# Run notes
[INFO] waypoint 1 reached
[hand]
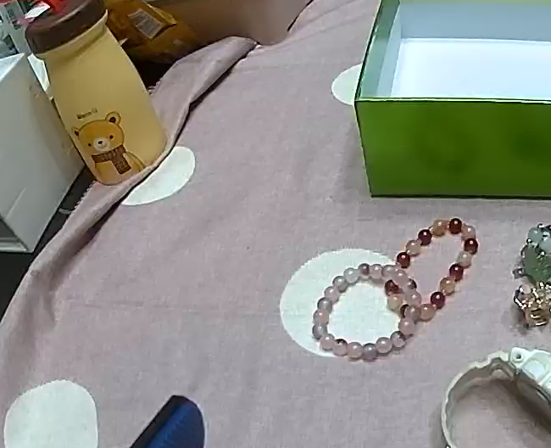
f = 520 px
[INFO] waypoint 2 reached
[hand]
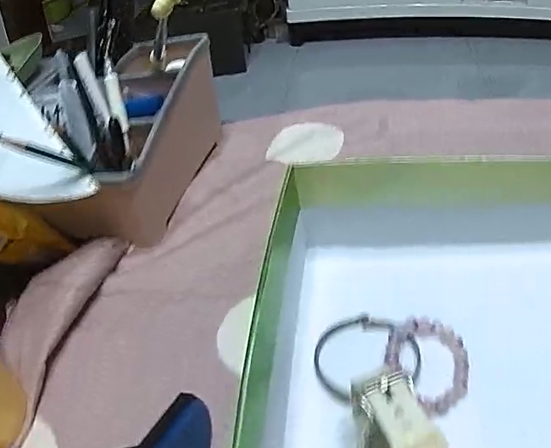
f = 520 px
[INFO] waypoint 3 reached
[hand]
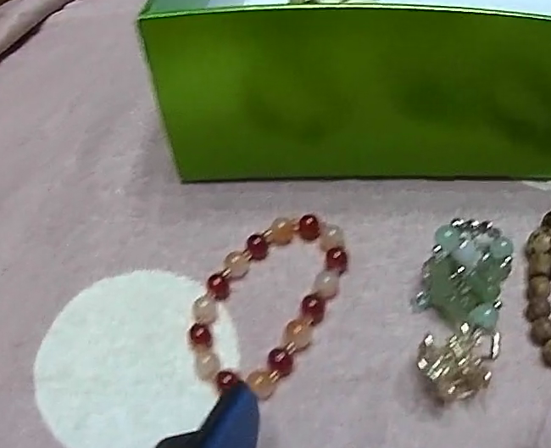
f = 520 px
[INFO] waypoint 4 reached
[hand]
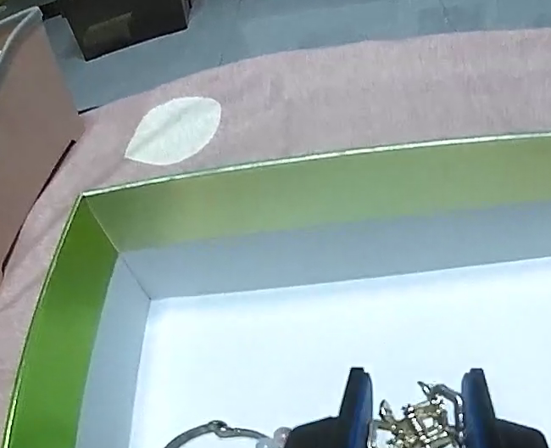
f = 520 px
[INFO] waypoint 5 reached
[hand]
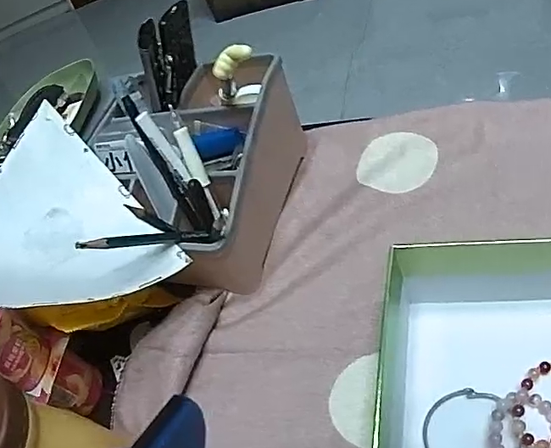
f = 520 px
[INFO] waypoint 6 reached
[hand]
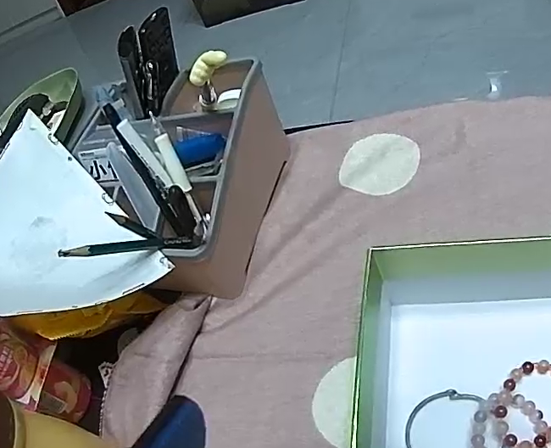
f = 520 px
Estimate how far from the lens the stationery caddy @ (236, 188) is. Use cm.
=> Roughly 39.8 cm.
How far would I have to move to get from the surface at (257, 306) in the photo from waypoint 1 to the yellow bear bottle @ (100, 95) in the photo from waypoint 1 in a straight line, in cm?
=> 19.3 cm or so.
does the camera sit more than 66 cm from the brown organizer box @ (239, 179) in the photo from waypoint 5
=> no
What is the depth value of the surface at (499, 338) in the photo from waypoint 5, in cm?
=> Roughly 31.3 cm from the viewpoint.
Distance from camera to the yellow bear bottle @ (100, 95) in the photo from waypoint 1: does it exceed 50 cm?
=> no
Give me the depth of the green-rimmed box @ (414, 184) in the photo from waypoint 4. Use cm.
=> I'd estimate 18.5 cm.
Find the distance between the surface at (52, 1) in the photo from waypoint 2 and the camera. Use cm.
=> 271.1 cm or so.
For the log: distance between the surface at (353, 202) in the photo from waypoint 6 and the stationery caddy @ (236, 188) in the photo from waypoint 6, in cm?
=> Looks like 9.7 cm.
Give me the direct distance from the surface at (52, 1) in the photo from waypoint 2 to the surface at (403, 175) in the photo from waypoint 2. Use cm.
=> About 308.6 cm.
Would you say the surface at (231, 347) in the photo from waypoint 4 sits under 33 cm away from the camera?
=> yes
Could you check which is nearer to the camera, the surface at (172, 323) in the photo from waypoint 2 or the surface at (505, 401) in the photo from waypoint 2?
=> Looks like the surface at (505, 401) in the photo from waypoint 2.
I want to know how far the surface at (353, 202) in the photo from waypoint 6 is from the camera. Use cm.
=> That's 42.3 cm.
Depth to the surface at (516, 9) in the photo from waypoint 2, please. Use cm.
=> Close to 157.8 cm.
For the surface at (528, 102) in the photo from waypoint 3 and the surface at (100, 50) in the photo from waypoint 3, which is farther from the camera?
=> The surface at (100, 50) in the photo from waypoint 3 is farther.
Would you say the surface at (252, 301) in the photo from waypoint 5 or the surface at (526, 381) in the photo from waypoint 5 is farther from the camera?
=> I'd go with the surface at (252, 301) in the photo from waypoint 5.
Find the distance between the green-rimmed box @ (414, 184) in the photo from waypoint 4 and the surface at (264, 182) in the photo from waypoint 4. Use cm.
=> Close to 5.5 cm.
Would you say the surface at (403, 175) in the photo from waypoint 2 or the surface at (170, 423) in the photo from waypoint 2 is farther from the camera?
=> That's the surface at (403, 175) in the photo from waypoint 2.
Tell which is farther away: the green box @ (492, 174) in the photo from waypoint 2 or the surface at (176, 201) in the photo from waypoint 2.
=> The surface at (176, 201) in the photo from waypoint 2 lies farther out.
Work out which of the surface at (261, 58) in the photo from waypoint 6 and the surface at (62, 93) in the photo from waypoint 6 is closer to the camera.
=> It looks like the surface at (62, 93) in the photo from waypoint 6 is nearer.
